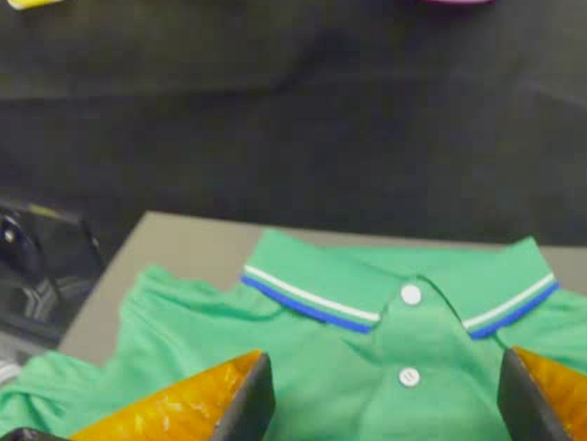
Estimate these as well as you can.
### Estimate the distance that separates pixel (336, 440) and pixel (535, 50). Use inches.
21.9 in.

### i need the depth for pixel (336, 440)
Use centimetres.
15.9 cm.

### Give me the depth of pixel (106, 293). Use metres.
0.265 m.

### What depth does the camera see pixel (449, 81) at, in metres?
0.548 m.

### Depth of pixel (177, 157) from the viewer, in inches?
26.5 in.

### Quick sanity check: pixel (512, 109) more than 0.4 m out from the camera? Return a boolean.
True

